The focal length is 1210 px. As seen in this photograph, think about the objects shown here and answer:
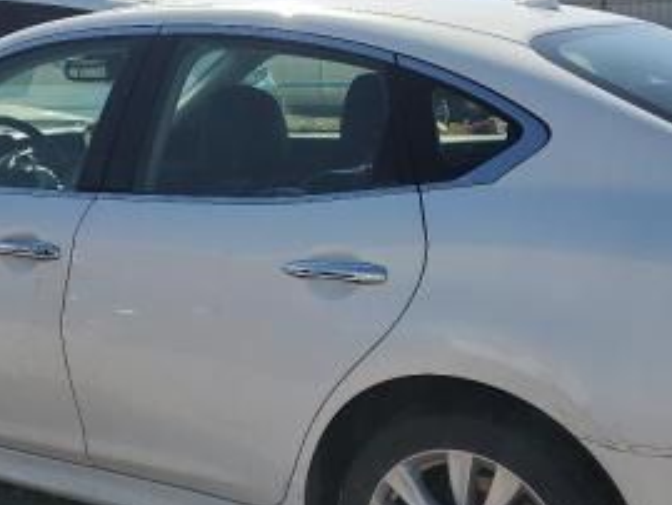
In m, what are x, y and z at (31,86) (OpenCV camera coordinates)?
(-0.94, -0.51, 3.80)

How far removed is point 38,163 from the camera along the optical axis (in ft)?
11.9

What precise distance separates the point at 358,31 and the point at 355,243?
598 mm

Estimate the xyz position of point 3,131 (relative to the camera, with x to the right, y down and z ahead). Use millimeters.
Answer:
(-1049, -378, 3892)

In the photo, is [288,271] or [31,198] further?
[31,198]

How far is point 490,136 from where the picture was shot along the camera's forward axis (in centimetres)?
287

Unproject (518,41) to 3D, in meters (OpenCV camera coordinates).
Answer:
(0.46, -0.52, 3.08)

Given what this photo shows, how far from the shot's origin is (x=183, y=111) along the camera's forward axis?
3387 mm

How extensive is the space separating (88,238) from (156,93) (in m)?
0.45

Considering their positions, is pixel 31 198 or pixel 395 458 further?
pixel 31 198

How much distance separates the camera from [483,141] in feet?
9.42

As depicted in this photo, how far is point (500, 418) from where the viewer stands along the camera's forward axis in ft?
9.00

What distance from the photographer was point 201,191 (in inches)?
128

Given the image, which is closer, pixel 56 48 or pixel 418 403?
pixel 418 403

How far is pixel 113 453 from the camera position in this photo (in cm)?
337

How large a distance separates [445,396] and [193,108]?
1.13 meters

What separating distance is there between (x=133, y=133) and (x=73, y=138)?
0.26 meters

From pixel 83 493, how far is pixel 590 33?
75.4 inches

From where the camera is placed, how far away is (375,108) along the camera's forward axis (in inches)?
120

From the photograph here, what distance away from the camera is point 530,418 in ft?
8.94

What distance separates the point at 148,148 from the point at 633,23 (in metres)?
1.50
